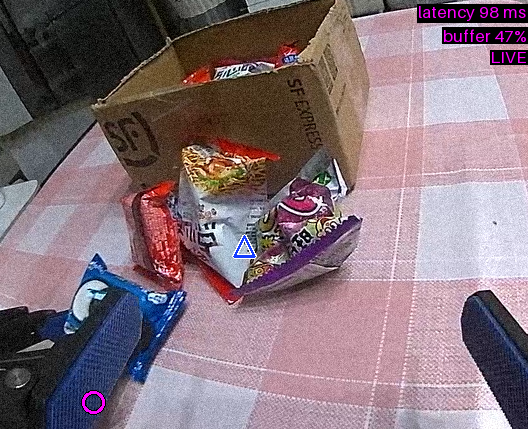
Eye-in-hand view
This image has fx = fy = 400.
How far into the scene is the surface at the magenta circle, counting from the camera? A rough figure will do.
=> 3 in
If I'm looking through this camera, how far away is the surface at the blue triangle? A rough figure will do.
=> 11 in
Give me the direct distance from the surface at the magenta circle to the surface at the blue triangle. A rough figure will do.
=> 8 in
